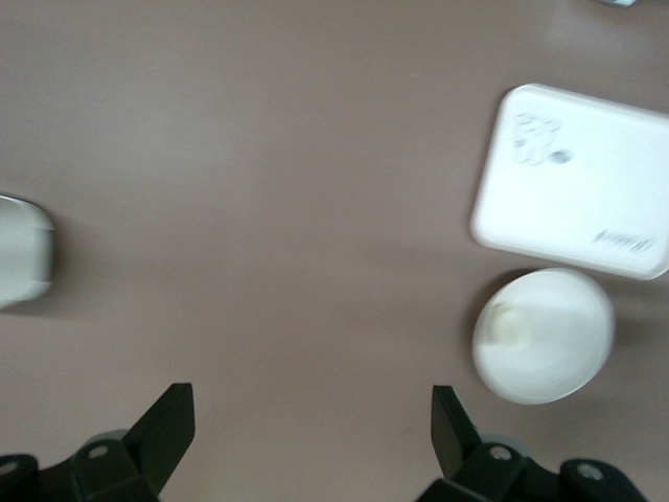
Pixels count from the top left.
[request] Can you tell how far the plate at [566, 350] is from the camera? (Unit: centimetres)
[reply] Estimated at 60.1cm.
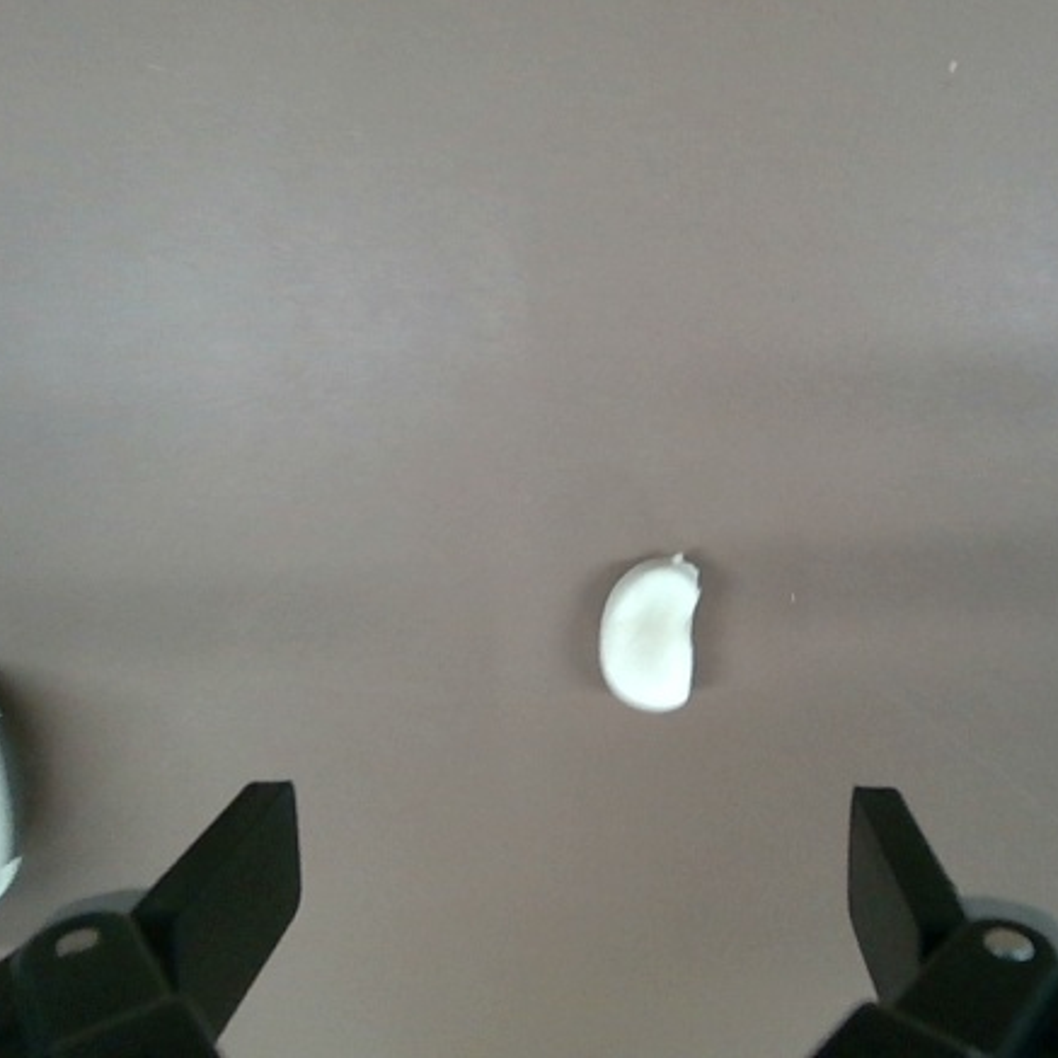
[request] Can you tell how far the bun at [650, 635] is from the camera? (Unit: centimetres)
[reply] Estimated at 41.7cm.
